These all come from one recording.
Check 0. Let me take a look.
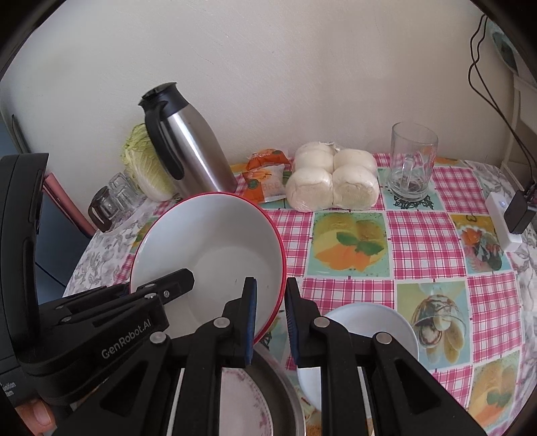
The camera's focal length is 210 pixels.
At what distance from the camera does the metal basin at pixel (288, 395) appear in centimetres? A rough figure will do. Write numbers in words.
fourteen centimetres
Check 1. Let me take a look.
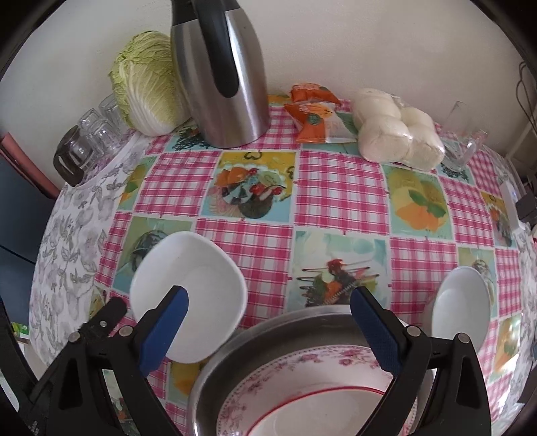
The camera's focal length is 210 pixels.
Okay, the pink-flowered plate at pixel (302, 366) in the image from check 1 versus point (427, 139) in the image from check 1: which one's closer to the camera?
the pink-flowered plate at pixel (302, 366) in the image from check 1
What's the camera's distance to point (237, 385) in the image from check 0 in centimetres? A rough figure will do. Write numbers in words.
seventeen centimetres
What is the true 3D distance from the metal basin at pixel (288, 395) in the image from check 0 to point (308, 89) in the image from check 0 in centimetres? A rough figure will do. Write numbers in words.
fifty centimetres
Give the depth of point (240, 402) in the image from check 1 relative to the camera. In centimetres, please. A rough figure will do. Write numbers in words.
thirteen centimetres
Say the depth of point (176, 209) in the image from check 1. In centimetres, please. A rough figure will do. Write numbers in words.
twenty-seven centimetres
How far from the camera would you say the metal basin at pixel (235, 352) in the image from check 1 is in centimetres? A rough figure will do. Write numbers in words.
fourteen centimetres
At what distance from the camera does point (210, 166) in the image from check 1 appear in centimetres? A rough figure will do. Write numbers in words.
twenty-nine centimetres
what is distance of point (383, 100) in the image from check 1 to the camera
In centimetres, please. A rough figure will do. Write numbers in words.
twenty-three centimetres
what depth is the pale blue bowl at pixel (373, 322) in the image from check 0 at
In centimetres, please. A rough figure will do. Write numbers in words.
seventeen centimetres
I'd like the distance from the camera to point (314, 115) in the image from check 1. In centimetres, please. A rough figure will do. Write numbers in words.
twenty-six centimetres
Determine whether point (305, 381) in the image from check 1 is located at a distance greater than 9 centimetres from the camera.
yep
